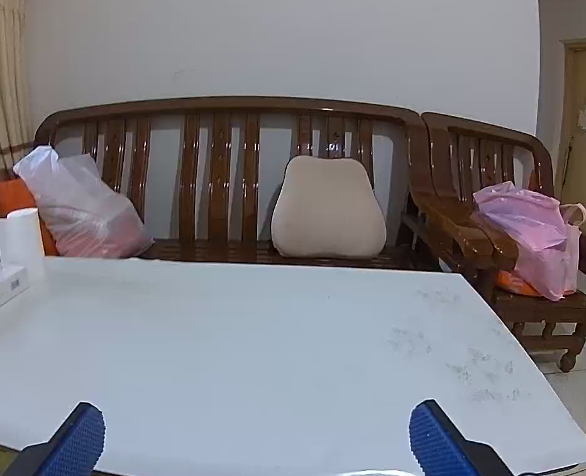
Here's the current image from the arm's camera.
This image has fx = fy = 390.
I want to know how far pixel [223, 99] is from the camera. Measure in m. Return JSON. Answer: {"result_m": 1.46}
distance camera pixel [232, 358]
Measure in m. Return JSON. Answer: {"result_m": 0.44}
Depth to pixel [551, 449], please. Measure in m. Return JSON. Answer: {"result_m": 0.30}
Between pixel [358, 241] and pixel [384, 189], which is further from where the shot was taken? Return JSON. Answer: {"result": "pixel [384, 189]"}
